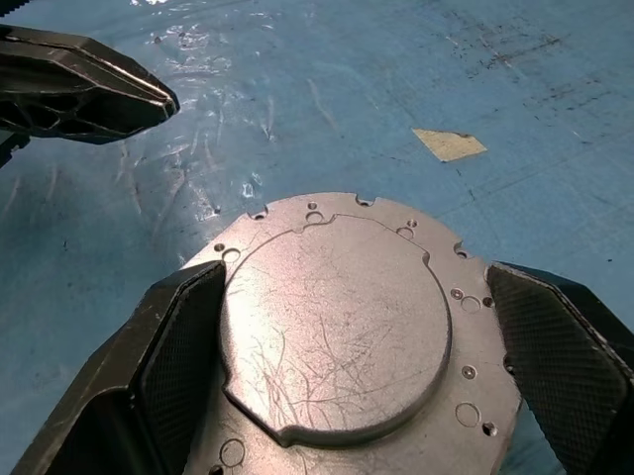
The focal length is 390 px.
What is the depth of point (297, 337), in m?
0.085
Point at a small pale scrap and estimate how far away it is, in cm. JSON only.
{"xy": [450, 145], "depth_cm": 18.9}
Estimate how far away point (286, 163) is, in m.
0.191
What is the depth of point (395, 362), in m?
0.080
